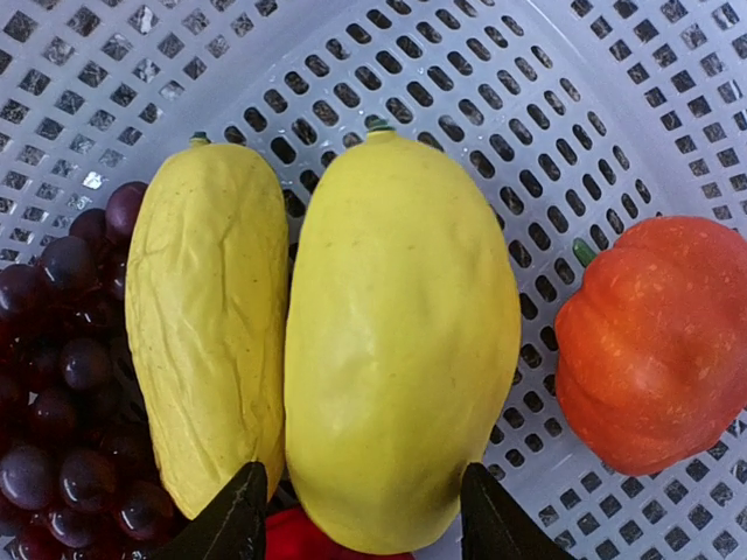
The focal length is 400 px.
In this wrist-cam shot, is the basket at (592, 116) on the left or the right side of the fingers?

Right.

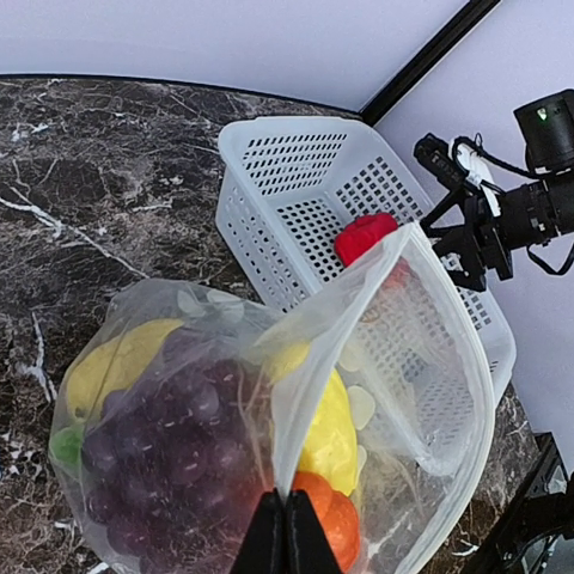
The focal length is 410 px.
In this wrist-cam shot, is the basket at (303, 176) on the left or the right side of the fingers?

Right.

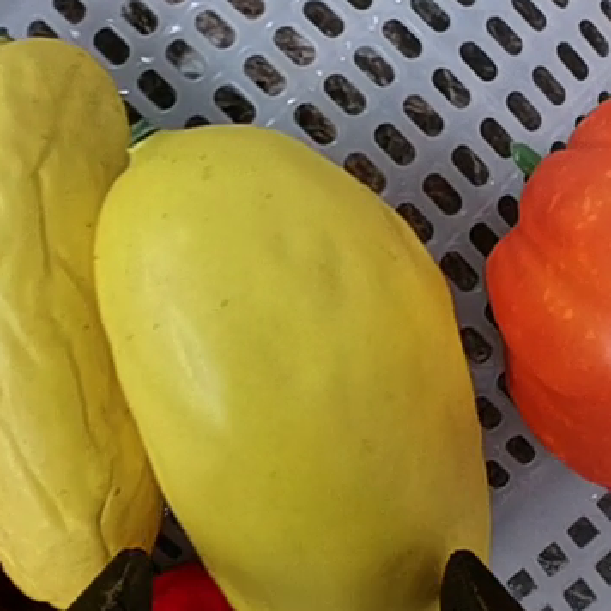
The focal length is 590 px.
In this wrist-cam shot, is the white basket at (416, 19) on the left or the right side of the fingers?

Right.

